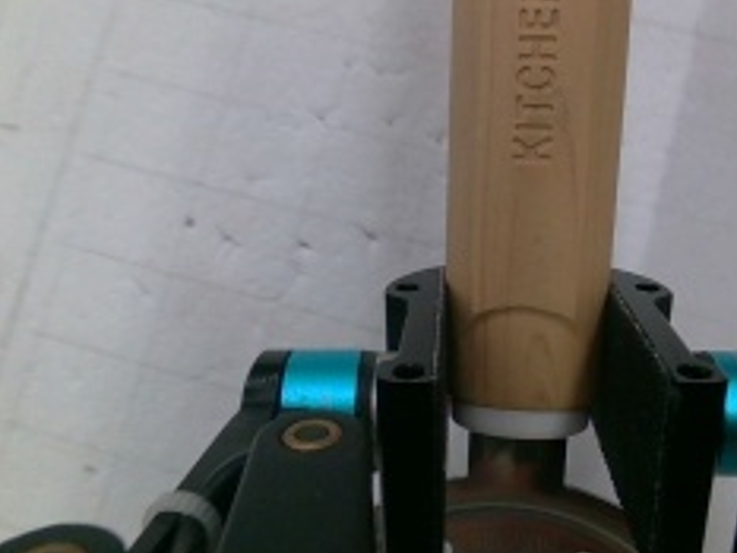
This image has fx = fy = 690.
Out of pixel (327, 425) and pixel (11, 67), which one is the farther away? Return JSON.
=> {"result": "pixel (11, 67)"}
Can you estimate how far pixel (520, 491) is from pixel (387, 412)? [inches] Return JSON.
=> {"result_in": 1.0}
How far from pixel (61, 67) is pixel (412, 42)? [inches] Return JSON.
=> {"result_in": 3.1}
camera to pixel (238, 188) distance pls
[inches] Return JSON.
=> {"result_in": 6.0}
Determine the distance from pixel (11, 67) to pixel (327, 425). [inches] Return JSON.
=> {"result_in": 5.3}
Camera-wise, pixel (520, 491) or pixel (412, 42), which is closer? Return JSON.
=> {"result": "pixel (520, 491)"}
the depth at pixel (61, 67)? [inches] Return JSON.
=> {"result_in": 6.4}
What's the distance from my viewpoint to pixel (387, 412)? [inches] Return JSON.
=> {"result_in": 2.9}
